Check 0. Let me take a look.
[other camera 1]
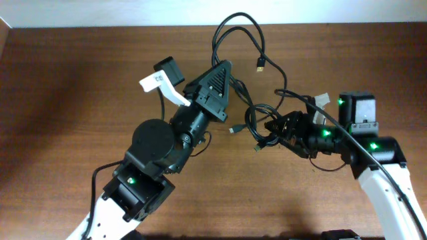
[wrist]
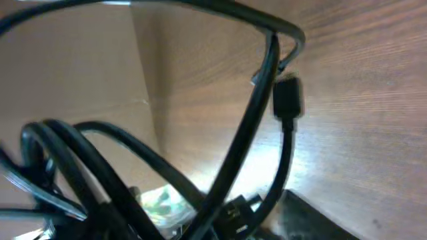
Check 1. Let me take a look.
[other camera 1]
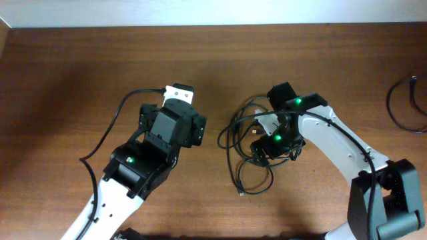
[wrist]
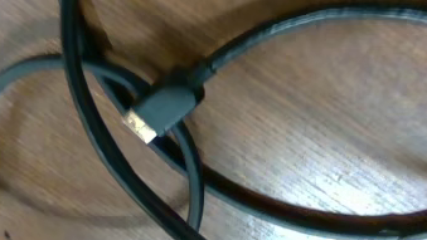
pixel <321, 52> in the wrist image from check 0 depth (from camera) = 26 centimeters
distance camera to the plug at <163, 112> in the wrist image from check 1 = 14 centimeters
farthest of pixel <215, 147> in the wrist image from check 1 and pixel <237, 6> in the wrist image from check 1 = Pixel <215, 147> in the wrist image from check 1
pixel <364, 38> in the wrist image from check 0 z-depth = 22 centimeters
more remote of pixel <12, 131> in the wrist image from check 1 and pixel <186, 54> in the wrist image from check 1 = Pixel <12, 131> in the wrist image from check 1
